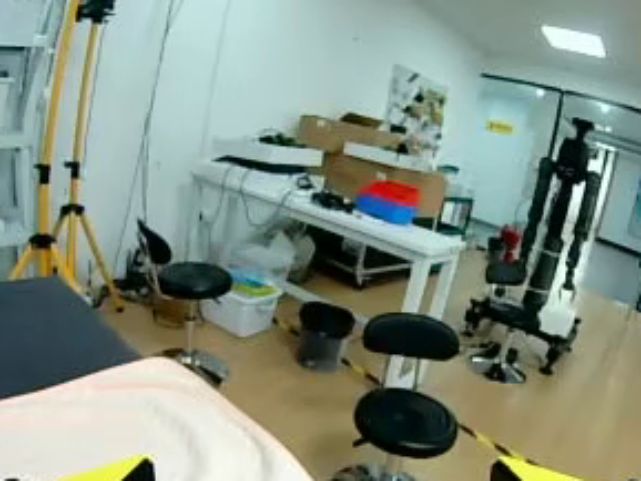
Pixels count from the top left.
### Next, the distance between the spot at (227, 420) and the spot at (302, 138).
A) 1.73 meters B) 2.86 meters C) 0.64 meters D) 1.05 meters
B)

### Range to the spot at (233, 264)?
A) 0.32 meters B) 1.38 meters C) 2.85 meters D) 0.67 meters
C)

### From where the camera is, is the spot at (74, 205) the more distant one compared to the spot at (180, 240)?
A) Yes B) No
B)

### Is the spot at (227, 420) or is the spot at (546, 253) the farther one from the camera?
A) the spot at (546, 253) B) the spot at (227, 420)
A)

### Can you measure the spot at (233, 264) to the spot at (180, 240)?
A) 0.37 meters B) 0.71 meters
A)

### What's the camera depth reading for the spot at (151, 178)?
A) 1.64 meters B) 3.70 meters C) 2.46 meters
C)

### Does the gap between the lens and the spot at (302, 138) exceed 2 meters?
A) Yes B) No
A)

